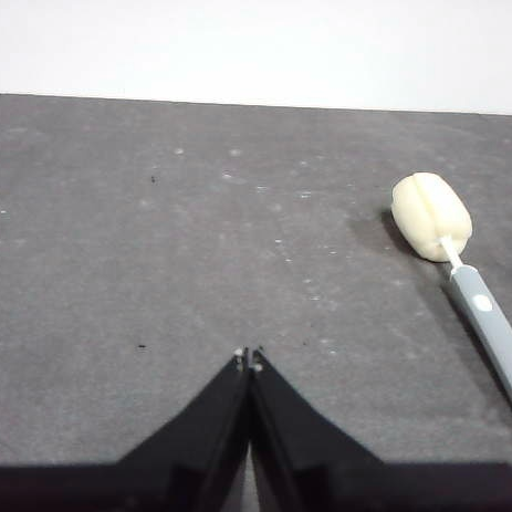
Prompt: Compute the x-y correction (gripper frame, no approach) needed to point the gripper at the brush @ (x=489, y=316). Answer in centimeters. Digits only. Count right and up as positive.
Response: (15.7, -7.4)

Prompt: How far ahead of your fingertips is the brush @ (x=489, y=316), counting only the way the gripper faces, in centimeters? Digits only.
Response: 18.1

